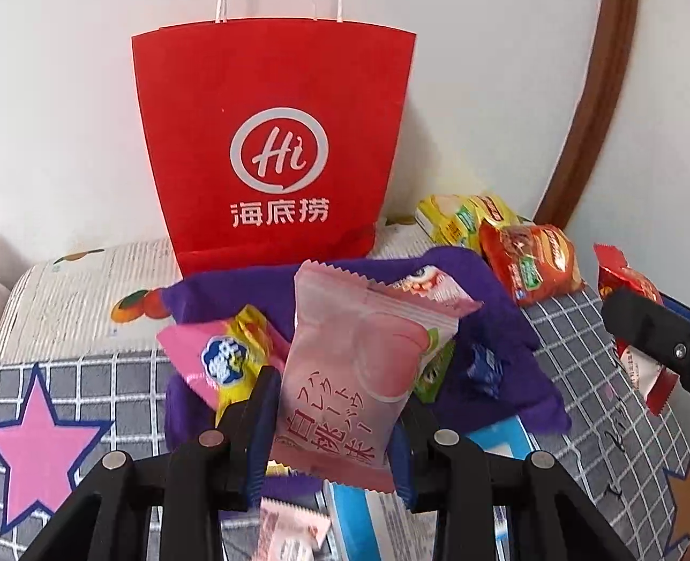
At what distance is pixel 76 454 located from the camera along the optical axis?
18.6 centimetres

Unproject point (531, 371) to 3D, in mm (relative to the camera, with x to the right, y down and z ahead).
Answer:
(188, 89, 284)

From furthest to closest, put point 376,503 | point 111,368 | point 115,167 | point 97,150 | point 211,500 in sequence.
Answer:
point 115,167 → point 97,150 → point 111,368 → point 376,503 → point 211,500

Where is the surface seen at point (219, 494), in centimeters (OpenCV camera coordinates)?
(-2.9, 5.0, 6.1)

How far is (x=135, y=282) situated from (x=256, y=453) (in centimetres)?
34.8

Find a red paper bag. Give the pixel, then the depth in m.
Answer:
(274, 134), 0.248 m

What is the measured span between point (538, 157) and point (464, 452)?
2.091 ft

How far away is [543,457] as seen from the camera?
0.064 m

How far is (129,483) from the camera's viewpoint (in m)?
0.055

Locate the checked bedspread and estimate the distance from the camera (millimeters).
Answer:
[108, 391], 234 millimeters

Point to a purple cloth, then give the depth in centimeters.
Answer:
[483,327], 34.3 centimeters

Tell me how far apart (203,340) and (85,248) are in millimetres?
302

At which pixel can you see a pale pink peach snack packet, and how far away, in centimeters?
[360,375], 9.2 centimeters

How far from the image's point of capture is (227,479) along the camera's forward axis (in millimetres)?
64

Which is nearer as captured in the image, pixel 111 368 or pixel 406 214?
pixel 111 368

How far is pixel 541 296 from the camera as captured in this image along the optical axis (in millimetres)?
385

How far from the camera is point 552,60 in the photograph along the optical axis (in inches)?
14.88

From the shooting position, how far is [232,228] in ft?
1.013

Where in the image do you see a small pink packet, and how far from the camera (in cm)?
(285, 552), 16.6 cm

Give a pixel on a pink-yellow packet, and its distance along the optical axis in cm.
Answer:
(220,359), 22.1 cm

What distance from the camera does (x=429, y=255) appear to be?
15.11 inches

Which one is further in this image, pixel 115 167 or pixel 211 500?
pixel 115 167

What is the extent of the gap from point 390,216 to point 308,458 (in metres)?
0.434
